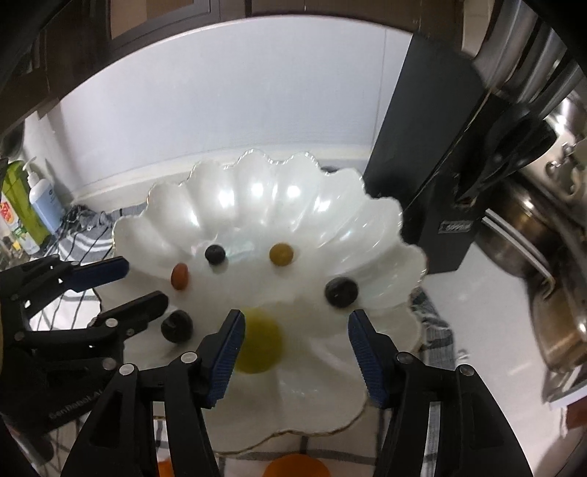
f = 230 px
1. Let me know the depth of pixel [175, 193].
0.230 m
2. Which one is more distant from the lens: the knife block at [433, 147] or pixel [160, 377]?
the knife block at [433, 147]
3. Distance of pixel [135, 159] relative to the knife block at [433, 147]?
0.392 m
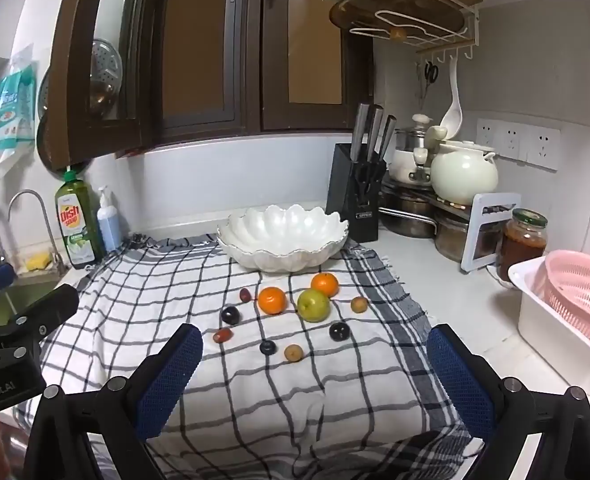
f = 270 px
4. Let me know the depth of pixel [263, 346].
0.339 m
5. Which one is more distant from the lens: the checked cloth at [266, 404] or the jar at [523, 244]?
the jar
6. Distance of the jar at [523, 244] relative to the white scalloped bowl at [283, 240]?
0.534 m
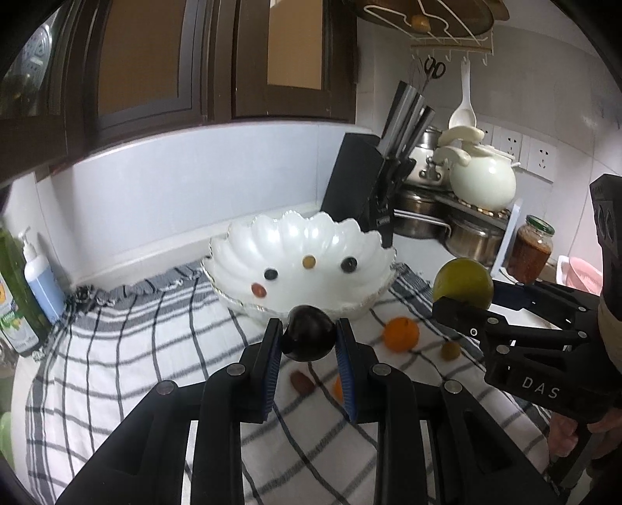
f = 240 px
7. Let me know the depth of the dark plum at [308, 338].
0.109 m
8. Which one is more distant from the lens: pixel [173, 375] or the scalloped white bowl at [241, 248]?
the scalloped white bowl at [241, 248]
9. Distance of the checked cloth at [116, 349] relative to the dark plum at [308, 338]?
0.314 m
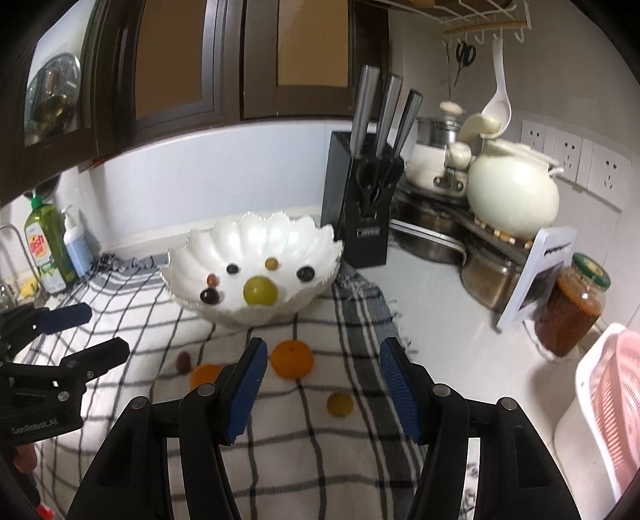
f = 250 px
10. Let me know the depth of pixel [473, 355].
0.272 m
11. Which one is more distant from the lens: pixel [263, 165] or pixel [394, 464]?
pixel [263, 165]
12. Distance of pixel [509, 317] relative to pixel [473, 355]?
0.076 m
